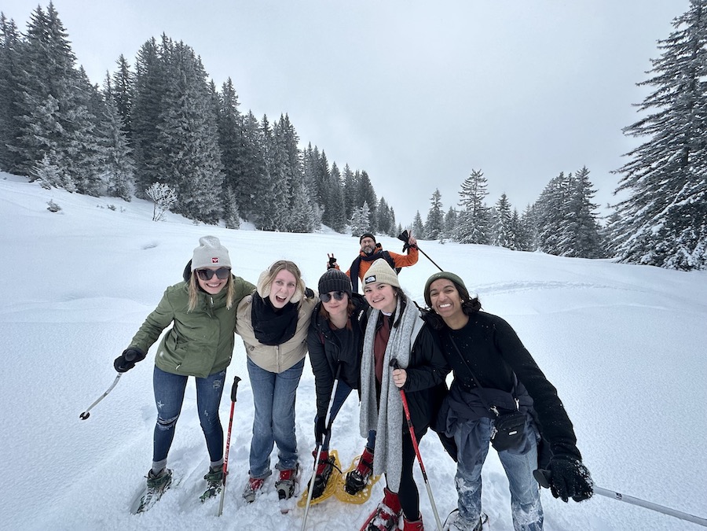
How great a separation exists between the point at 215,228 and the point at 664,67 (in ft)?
79.1

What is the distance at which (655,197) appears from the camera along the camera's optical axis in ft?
40.1

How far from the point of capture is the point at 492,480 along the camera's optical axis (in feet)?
9.20

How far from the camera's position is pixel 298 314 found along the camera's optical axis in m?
2.47

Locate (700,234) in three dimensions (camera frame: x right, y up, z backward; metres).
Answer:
(14.04, 1.27, -10.68)

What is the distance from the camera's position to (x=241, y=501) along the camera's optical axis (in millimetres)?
2582

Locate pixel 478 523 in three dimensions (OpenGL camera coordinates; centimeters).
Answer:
(108, -223, -228)

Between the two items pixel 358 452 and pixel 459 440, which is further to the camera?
pixel 358 452

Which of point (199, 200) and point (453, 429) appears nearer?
point (453, 429)

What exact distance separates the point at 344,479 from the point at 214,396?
5.29ft

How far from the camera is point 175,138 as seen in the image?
72.9ft

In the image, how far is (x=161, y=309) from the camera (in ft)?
8.00

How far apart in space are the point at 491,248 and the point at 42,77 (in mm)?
32257

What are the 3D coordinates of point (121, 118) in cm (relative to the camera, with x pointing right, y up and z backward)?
(-1938, 1226, -2202)

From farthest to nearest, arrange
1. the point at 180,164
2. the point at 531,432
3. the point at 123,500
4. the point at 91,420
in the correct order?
the point at 180,164
the point at 91,420
the point at 123,500
the point at 531,432

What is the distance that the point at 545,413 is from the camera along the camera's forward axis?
1.77 meters

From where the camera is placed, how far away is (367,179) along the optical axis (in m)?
51.5

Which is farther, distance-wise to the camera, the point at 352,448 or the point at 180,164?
the point at 180,164

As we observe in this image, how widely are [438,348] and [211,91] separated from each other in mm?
39249

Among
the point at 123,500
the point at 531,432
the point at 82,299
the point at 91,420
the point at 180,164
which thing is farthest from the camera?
the point at 180,164

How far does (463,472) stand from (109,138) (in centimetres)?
2975

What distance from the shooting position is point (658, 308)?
6.59 meters

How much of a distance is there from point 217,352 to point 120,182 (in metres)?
25.6
